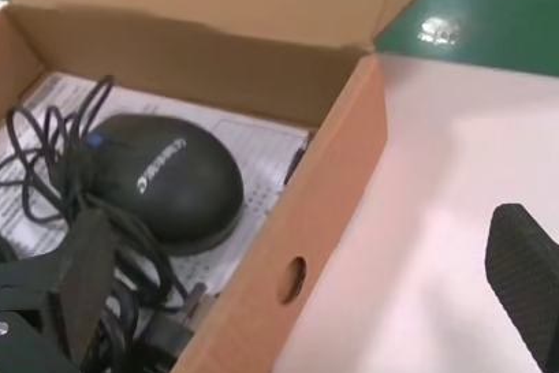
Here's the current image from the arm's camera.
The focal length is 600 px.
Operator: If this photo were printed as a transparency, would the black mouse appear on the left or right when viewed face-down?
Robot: right
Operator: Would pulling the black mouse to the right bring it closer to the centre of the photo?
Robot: yes
